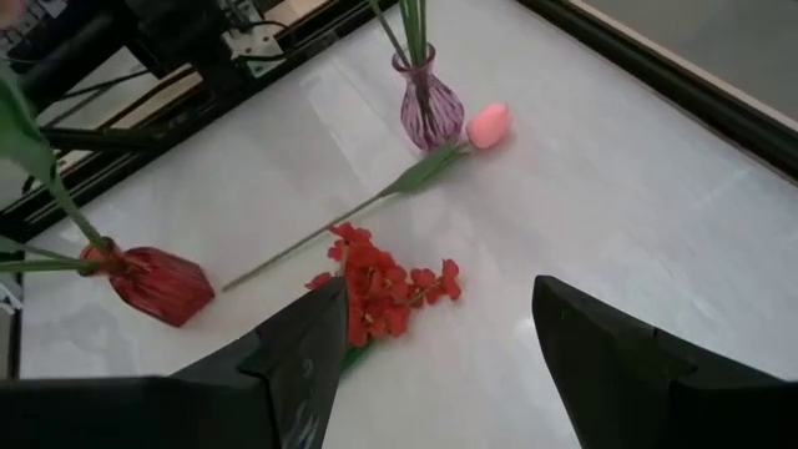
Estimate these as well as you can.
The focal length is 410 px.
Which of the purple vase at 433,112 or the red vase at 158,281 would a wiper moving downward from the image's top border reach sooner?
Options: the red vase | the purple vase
the purple vase
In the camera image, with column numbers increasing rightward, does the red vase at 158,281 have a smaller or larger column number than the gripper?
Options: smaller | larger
smaller
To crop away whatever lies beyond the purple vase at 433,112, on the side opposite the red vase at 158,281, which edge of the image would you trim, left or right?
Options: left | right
right
